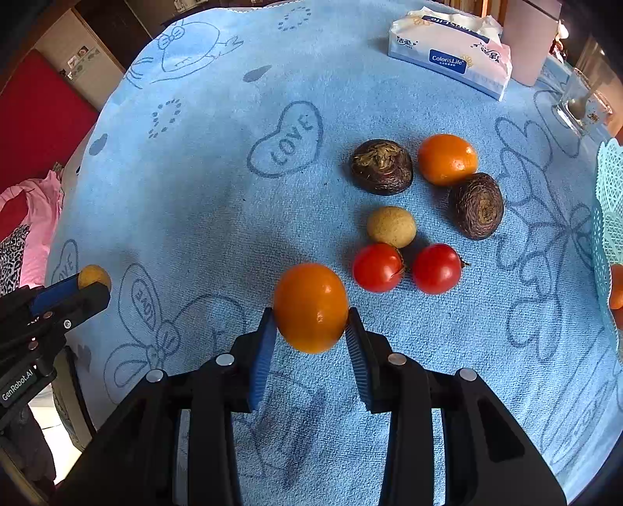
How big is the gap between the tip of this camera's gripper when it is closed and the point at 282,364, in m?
0.03

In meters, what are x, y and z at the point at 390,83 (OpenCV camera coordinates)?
(0.074, -0.157, 0.167)

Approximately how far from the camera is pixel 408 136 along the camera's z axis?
0.15 metres

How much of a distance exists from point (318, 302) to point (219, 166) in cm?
14.5

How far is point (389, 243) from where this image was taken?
0.12 metres

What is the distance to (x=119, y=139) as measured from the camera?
201 mm

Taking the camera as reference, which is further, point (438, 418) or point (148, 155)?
point (148, 155)

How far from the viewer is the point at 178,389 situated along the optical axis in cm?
6.4

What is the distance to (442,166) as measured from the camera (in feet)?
0.39

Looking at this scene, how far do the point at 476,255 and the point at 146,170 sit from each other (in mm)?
305

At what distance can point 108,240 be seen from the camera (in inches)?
7.46

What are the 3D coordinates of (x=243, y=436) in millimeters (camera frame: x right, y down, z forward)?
(-44, 122, 123)

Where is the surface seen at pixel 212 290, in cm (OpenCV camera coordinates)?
(-6.6, 2.4, 15.4)

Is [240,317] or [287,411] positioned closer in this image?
[287,411]

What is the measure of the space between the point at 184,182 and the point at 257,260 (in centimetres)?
10.9

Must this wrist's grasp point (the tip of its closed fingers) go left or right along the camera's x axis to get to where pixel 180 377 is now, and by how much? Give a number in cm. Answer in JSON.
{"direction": "left", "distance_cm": 4.8}

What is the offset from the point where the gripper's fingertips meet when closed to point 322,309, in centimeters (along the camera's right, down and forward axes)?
(0.5, -1.2, -2.4)

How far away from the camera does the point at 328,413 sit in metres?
0.12

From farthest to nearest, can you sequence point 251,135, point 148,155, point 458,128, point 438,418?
point 148,155 > point 251,135 > point 458,128 > point 438,418

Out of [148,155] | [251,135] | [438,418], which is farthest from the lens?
[148,155]

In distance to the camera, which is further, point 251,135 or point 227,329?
point 251,135

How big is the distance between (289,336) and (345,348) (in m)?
0.04

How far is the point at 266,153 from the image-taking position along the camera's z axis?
0.17 m

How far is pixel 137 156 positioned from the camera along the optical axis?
0.21 metres

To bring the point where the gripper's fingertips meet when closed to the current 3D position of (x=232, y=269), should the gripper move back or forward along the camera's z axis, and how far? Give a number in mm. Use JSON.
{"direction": "forward", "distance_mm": 27}

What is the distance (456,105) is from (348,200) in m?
0.14

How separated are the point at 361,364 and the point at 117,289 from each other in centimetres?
22.9
